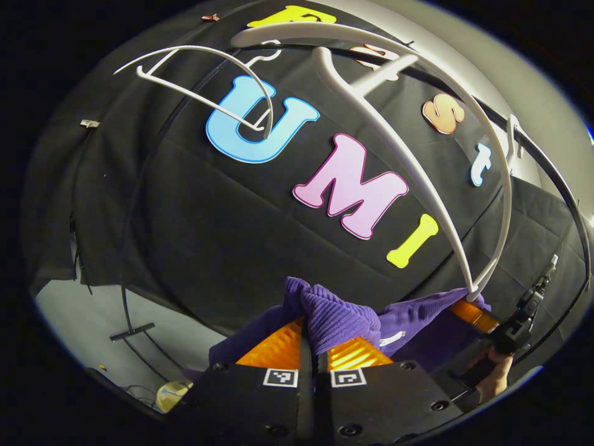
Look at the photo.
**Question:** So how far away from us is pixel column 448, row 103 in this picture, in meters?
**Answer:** Somewhere near 0.522 meters.

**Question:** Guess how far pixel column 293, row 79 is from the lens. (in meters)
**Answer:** The camera is 0.478 meters from pixel column 293, row 79.

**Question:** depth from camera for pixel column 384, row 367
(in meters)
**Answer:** About 0.058 meters from the camera.

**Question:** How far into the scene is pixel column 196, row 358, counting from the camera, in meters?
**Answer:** Looks like 0.590 meters.

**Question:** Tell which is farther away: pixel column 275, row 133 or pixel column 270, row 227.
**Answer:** Pixel column 270, row 227 is deeper.

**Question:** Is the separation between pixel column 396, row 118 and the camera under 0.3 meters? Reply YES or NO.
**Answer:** NO

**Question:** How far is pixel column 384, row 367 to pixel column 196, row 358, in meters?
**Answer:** About 0.937 meters.

